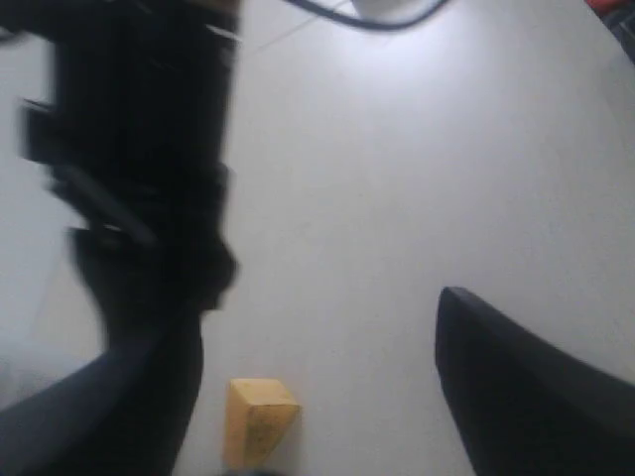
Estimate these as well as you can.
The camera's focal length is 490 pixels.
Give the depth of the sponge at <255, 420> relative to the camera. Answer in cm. ~34.3 cm
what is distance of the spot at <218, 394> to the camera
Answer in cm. ~42.2 cm
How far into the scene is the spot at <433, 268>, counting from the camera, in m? ~0.385 m
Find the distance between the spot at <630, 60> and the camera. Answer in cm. ~40.4 cm
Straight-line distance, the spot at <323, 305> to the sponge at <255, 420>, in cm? ~11.1 cm
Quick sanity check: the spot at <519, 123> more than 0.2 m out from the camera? yes
